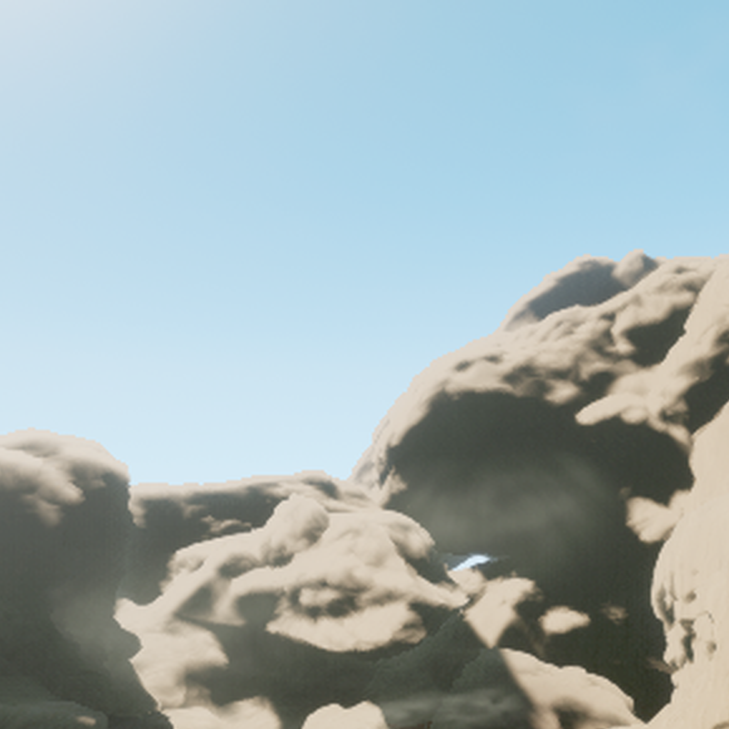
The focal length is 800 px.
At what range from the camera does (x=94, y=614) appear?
75.9 m

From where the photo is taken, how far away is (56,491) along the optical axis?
7745cm

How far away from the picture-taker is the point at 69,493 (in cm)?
7753

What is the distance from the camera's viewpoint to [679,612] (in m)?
54.6

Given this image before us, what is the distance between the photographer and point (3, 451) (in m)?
80.1

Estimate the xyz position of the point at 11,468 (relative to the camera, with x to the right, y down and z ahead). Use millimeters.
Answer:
(-31435, 9985, 78127)

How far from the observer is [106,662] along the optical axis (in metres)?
73.7

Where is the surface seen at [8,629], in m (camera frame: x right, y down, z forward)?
(-27.77, 21.54, 67.41)

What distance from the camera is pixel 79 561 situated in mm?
74321

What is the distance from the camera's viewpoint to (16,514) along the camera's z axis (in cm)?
7417

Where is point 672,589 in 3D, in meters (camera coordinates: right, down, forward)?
(23.87, 17.47, 58.17)

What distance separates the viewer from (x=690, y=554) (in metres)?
56.3
